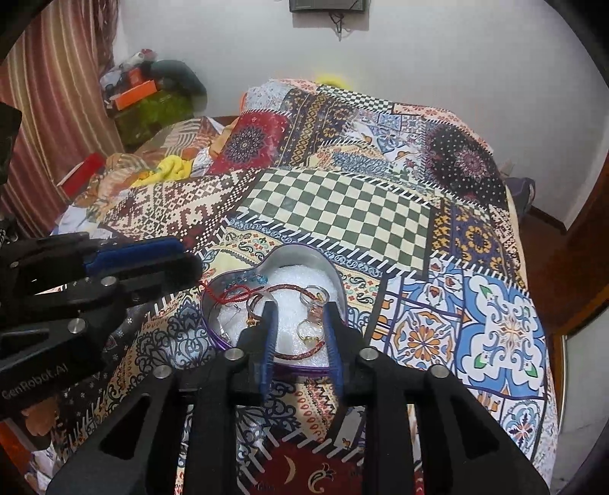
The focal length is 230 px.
Estimate the true distance between the point at (231, 243) and the point at (121, 363). In cm, please. Round it. Just the number.
=> 15
Range to the point at (207, 346) (cm)? Round it. Just the number.
=> 15
Determine whether the point at (231, 243) or the point at (268, 138) is closer to the camera.
=> point at (231, 243)
Are the camera and the point at (121, 363) separated by more than 9.9 cm?
=> Yes
What's the camera's distance to the point at (356, 226) (cm)? Round it. Just the number.
=> 23
Find the distance between the point at (126, 210) and the camera. In cm, please. Round it. Just the number.
=> 28
what's the real distance the point at (356, 226) to the point at (207, 346)
In cm, please. Round it. Just the number.
=> 18
